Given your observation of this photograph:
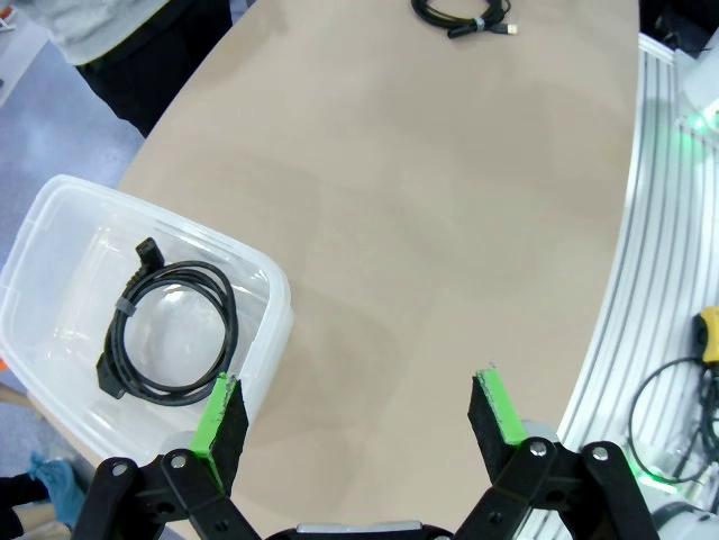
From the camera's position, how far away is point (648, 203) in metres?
0.542

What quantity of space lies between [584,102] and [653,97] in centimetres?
34.8

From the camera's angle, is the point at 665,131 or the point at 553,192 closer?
the point at 553,192

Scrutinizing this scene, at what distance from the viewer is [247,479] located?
1.200ft

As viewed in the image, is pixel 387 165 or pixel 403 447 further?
pixel 387 165

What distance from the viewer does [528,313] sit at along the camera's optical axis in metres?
0.380

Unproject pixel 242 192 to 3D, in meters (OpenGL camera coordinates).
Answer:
(-0.134, 0.097, -0.447)

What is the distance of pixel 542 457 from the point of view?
9.0 centimetres

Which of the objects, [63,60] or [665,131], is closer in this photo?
[665,131]

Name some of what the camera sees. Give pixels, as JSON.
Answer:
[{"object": "clear plastic bin", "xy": [275, 309]}]

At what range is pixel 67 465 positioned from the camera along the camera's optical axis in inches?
48.97

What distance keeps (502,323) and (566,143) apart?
233 millimetres

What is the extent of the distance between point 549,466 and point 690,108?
0.863 metres

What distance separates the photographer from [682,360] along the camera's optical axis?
1.541ft

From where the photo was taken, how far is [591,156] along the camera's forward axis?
1.361 ft

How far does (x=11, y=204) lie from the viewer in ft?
5.556

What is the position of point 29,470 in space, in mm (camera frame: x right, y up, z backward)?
(-1307, -764, -1099)

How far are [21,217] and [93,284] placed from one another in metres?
1.962
